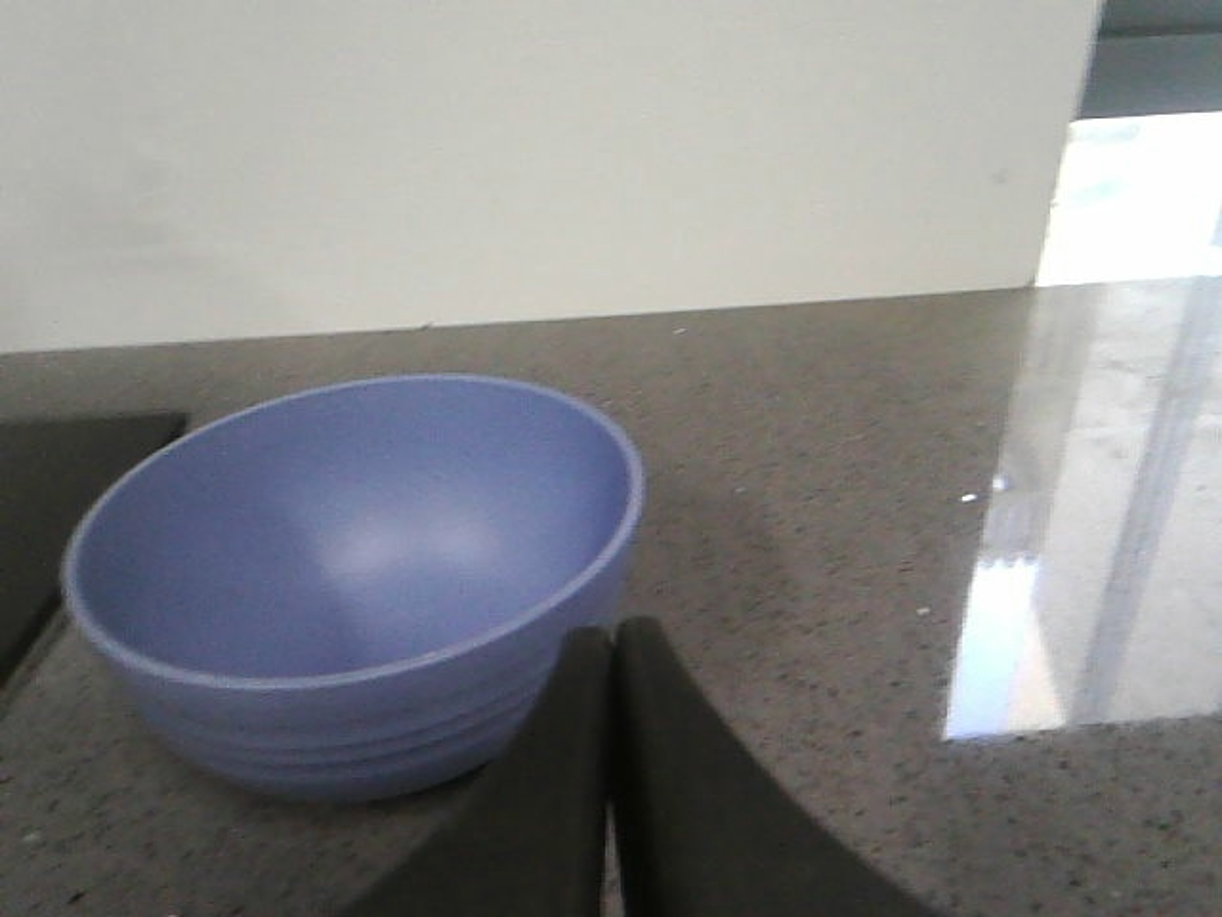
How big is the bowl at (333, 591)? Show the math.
Real size ≈ 12.1 cm
Edges: (91, 644), (632, 536)
Size in pixels = √((632 − 91)² + (644 − 536)²) = 552 px
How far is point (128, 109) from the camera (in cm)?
49.5
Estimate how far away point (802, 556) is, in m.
0.34
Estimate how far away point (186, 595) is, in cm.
27.4
